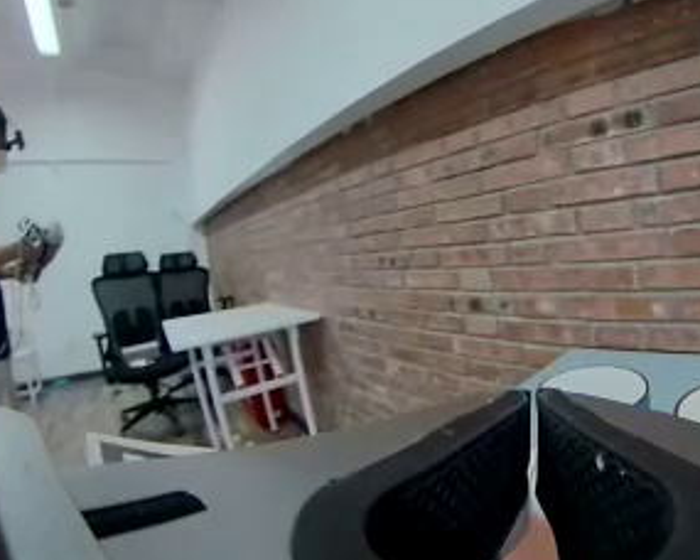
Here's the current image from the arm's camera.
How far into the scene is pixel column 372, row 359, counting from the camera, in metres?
1.38

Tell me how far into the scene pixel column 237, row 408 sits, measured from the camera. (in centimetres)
283

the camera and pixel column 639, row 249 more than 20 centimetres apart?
Yep.

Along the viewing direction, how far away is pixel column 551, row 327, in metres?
0.69

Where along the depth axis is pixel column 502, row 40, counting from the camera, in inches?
24

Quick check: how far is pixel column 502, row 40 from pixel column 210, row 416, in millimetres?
2396

